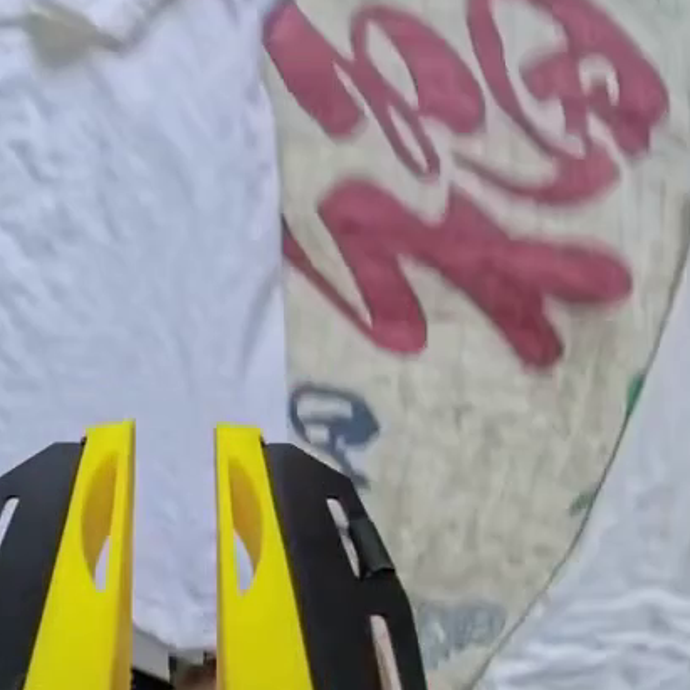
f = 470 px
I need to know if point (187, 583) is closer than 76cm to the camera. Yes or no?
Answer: Yes.
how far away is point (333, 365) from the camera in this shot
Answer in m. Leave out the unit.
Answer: 0.287
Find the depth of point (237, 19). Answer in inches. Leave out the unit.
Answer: 9.8
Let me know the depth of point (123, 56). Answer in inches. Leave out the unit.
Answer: 9.9
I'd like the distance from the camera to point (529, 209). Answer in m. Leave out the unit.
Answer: 0.256
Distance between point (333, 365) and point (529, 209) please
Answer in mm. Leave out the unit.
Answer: 142
